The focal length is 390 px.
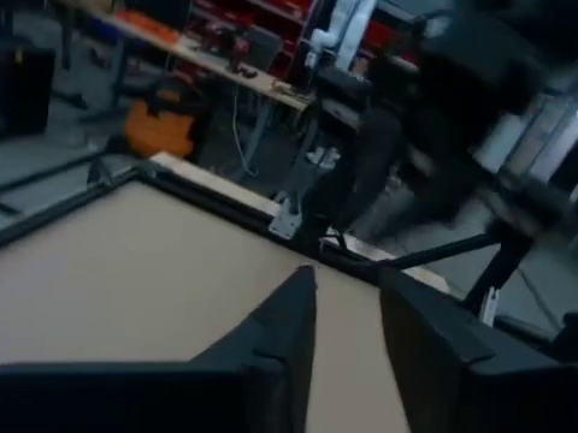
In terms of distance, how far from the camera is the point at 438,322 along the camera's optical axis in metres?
0.071

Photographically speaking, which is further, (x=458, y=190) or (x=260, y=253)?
(x=260, y=253)

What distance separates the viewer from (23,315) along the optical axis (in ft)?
1.520

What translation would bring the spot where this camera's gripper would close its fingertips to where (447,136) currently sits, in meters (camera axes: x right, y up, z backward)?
(0.083, 0.072, -0.136)

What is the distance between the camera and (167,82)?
3126mm

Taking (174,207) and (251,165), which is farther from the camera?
(251,165)

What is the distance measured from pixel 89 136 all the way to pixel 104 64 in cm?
147.2

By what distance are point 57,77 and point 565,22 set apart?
4262 millimetres

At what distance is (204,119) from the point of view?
314.8cm

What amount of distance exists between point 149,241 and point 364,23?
95.51 inches

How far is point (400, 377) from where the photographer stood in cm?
8.9

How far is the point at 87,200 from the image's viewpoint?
0.702m

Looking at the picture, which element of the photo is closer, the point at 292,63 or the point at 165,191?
the point at 165,191

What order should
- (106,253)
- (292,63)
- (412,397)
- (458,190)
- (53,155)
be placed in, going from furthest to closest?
1. (292,63)
2. (53,155)
3. (106,253)
4. (458,190)
5. (412,397)

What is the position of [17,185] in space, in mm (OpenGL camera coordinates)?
(-1487, 168, -2257)

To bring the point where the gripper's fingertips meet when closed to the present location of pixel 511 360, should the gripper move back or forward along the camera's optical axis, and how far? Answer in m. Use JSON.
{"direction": "back", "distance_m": 0.051}

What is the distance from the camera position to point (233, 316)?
1.899 ft

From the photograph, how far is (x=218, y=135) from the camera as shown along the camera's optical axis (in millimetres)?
3594

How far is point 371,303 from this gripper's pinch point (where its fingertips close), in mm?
670

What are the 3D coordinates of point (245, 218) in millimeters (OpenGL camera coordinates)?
(-91, -4, -835)

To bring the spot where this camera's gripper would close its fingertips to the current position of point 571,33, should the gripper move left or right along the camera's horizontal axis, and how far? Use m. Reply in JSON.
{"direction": "right", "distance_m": 0.146}

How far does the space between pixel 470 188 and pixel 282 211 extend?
2.205 ft

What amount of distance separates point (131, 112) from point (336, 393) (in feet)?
9.645

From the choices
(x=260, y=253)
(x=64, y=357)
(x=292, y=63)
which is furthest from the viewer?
(x=292, y=63)

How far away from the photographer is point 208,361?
0.195 feet

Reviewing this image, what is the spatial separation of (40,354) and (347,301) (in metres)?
0.474

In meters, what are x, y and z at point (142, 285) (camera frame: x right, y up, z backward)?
(-0.207, -0.099, -0.572)
